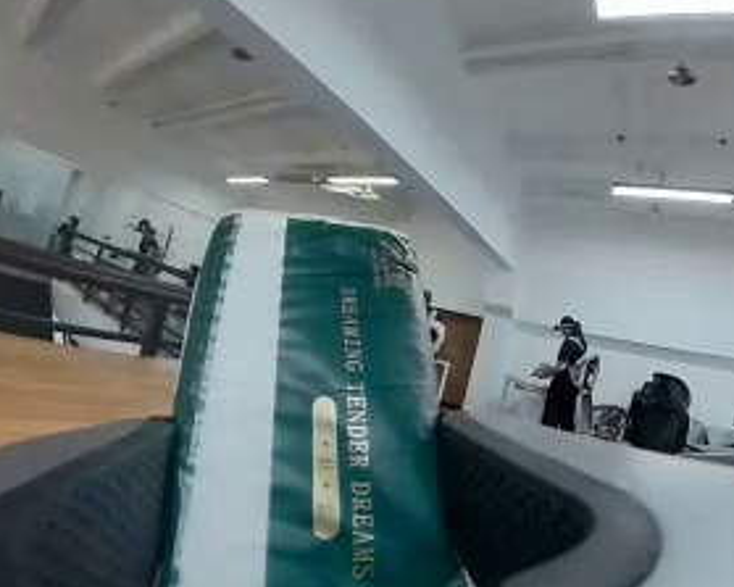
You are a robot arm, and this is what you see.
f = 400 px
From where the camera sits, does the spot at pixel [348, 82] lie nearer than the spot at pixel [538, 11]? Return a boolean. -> True
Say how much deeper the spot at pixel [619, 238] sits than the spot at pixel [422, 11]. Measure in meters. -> 2.25 m.
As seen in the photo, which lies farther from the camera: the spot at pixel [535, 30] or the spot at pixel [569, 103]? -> The spot at pixel [569, 103] sits farther back.
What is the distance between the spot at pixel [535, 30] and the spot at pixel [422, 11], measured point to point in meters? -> About 1.02 m.
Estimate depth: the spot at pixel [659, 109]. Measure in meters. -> The depth is 3.19 m.
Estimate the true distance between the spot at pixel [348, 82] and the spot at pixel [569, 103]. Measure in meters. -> roughly 2.71 m
